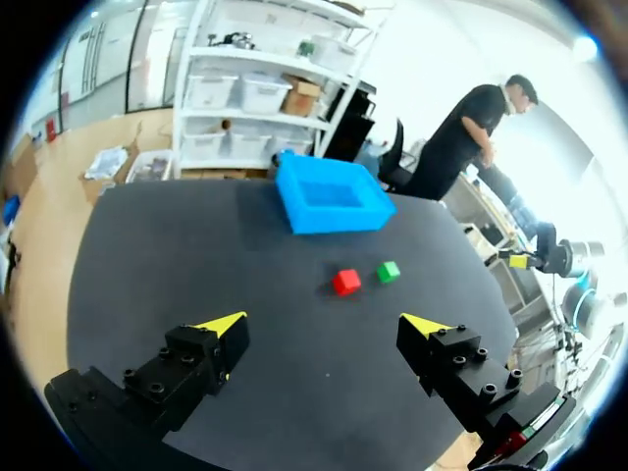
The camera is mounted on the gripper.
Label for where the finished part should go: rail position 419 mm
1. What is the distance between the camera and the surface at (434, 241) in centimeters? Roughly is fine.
~57 cm
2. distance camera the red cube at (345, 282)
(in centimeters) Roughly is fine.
~32 cm
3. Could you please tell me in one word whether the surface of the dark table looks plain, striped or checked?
Plain
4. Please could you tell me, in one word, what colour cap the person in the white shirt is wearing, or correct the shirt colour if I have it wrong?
Black
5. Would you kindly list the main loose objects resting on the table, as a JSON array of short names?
["blue box", "red cube", "green cube"]
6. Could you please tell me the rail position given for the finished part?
The finished part should go at rail position 419 mm.
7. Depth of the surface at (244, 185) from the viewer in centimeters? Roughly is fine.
~41 cm
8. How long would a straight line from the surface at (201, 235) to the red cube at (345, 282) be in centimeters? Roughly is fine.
~25 cm
